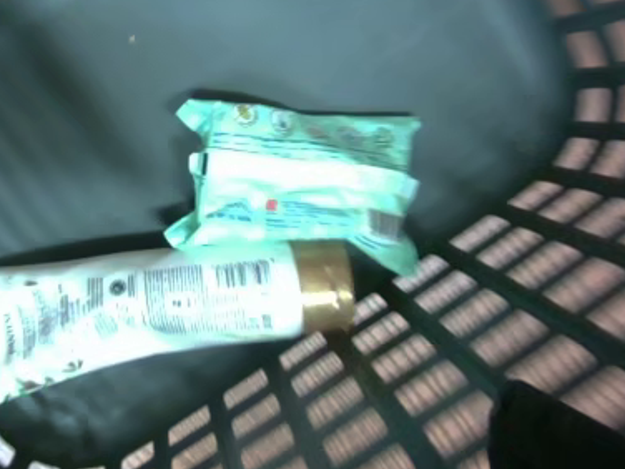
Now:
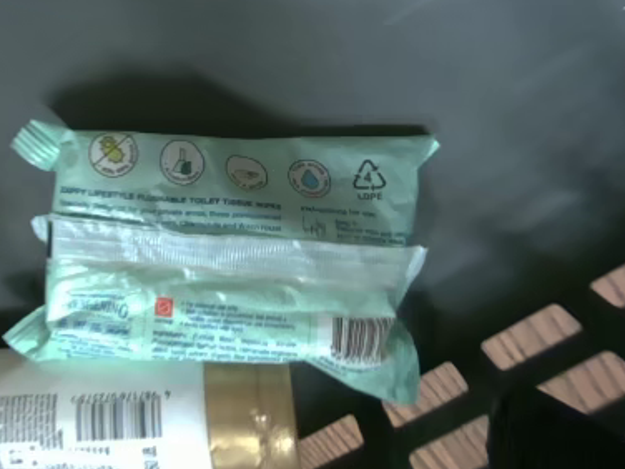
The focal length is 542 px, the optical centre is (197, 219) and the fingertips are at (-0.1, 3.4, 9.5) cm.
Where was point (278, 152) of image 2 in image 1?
[330, 122]
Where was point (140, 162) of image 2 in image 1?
[259, 119]
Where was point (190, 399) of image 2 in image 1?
[287, 260]
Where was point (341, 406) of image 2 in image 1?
[371, 283]
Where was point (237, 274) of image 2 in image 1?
[314, 184]
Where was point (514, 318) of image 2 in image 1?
[467, 224]
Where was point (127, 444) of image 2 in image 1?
[249, 290]
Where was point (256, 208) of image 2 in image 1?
[324, 146]
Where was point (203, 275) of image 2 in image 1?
[295, 185]
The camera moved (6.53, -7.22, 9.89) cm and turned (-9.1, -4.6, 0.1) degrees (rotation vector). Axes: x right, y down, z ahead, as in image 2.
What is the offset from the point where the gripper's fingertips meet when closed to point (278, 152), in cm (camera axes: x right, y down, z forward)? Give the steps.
Match in image 1: (330, 122)
Lens distortion: small
With the camera's turn undone = (330, 122) rotated by (9.1, 4.6, -0.1) degrees = (384, 26)
Disparity in y = 26 - 152 = -126 px
Pixels from centre = 26 - 219 = -193 px
Depth = (focal length · move down - pixels from centre · move ahead) / disparity = (542 · (-7.22) - (-193) · 9.89) / (-126) = (-3913.24 - (-1908.77)) / (-126) = -2004.47 / (-126) = 15.9 cm
Right of the camera = (x - centre x) · depth / focal length = (278 - 197) · 15.9 / 542 = 2.4 cm
Down from the camera = (y - centre y) · depth / focal length = (152 - 219) · 15.9 / 542 = -2.0 cm
Offset = (right, down, depth) - fingertips = (2.4, -2.0, 15.9) - (-0.1, 3.4, 9.5) = (2.5, -5.4, 6.4) cm
Between the fingers? no
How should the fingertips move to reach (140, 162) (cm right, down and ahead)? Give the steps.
Match in image 1: (259, 119)
Lens distortion: small
With the camera's turn undone = (259, 119) rotated by (9.1, 4.6, -0.1) degrees = (307, 24)
Disparity in x = 307 - 140 = 167 px
Pixels from centre = 307 - 197 = 110 px
Depth = (focal length · move right - pixels from centre · move ahead) / disparity = (542 · 6.53 - 110 · 9.89) / 167 = (3539.26 - 1087.9) / 167 = 2451.36 / 167 = 14.7 cm
Right of the camera = (x - centre x) · depth / focal length = (140 - 197) · 14.7 / 542 = -1.5 cm
Down from the camera = (y - centre y) · depth / focal length = (162 - 219) · 14.7 / 542 = -1.5 cm
Offset = (right, down, depth) - fingertips = (-1.5, -1.5, 14.7) - (-0.1, 3.4, 9.5) = (-1.4, -4.9, 5.2) cm
Between the fingers? no
